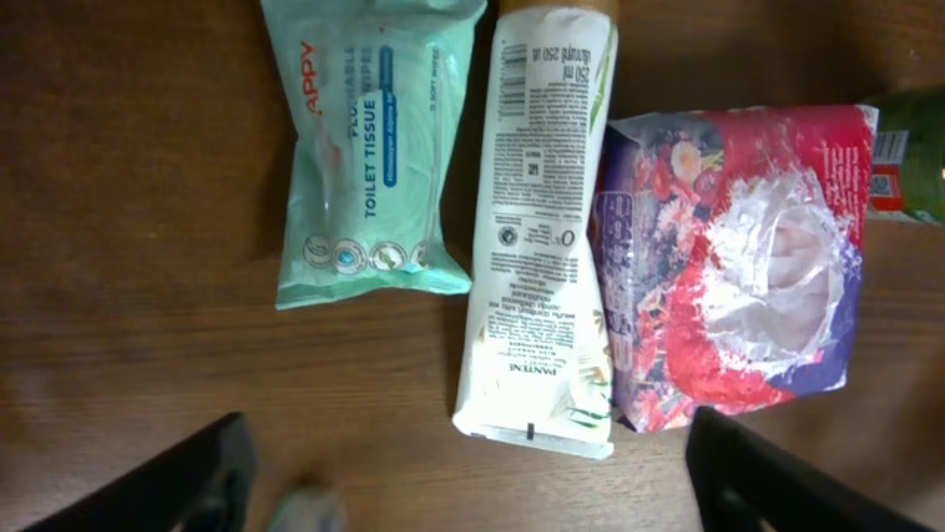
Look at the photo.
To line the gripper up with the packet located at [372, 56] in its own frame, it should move 1.4 inches to the left and 2.5 inches up.
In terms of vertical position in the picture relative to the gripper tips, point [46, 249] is further up.
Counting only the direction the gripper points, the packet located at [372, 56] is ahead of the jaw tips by 4.5 inches.
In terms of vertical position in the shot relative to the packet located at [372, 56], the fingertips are further down.
